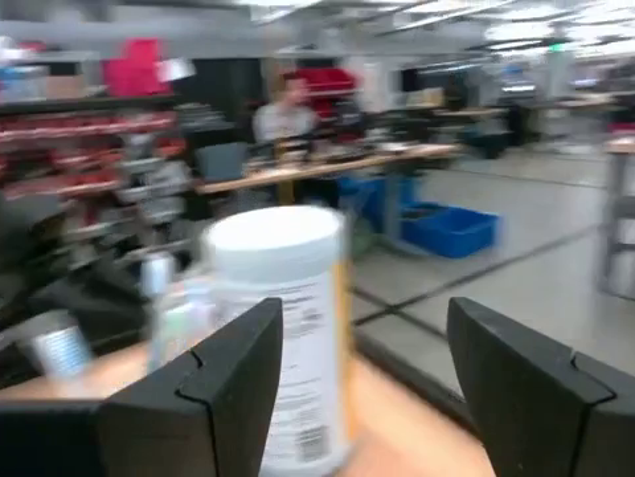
Looking at this photo, is pixel (x=405, y=351) farther from the camera than the cylinder near (x=310, y=338)? Return a boolean.
true

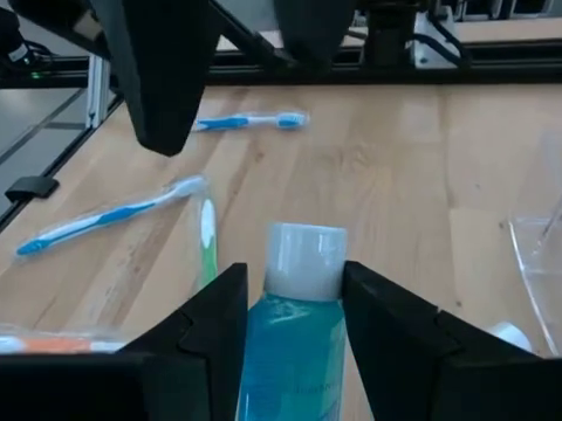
Looking at this photo, is the white cap near (x=306, y=262) farther from the camera than pixel (x=86, y=216)? Return a boolean.
false

